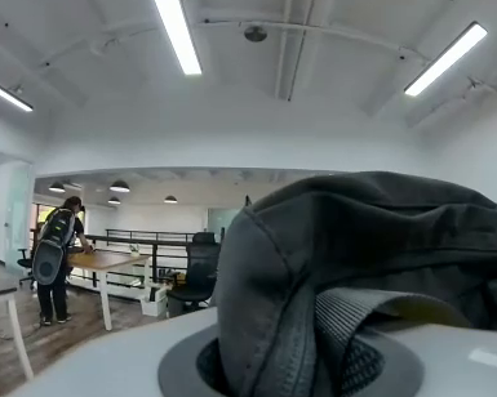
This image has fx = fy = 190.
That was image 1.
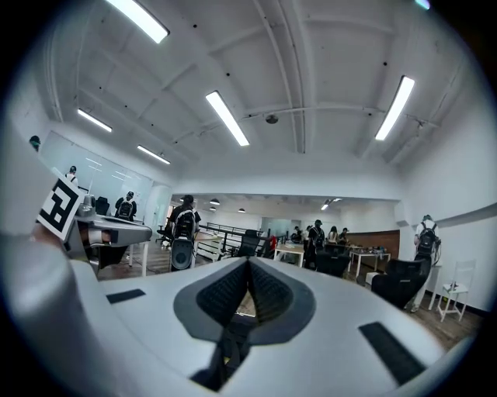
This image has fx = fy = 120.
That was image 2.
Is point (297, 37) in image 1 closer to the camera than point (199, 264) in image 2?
Yes.
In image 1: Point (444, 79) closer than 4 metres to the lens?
Yes.
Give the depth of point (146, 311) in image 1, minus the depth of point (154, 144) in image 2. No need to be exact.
-1.1 metres.
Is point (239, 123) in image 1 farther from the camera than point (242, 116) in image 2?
Yes.
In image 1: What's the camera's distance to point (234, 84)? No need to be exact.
3.2 metres.
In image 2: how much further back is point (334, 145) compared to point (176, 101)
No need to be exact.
0.5 metres.
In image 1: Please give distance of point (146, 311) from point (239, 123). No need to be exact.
3.2 metres.
